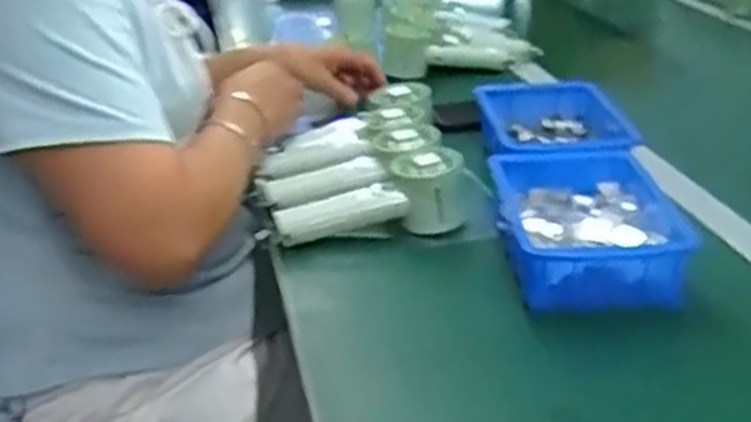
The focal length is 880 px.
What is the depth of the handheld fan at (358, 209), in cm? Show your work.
Edge pixels: (272, 212), (465, 199)
Physical span ≈ 18.1 cm
Span in the image = sqrt((465 - 272)^2 + (212 - 199)^2) = 193 px
Distance = focal length * physical span / span in the image = 880 * 18.1 / 193 = 82.5 cm
